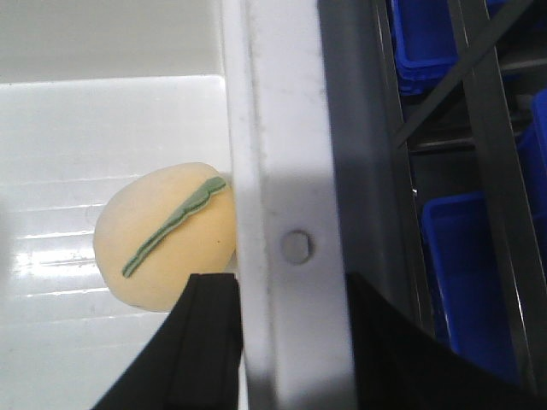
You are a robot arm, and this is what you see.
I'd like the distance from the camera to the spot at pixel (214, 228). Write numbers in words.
Twenty-four centimetres.

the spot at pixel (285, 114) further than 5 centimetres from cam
Yes.

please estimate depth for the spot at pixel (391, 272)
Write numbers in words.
One hundred two centimetres.

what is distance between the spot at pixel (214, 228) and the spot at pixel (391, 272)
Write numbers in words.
Eighty-six centimetres.

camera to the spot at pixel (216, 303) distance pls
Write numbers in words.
Nine centimetres.

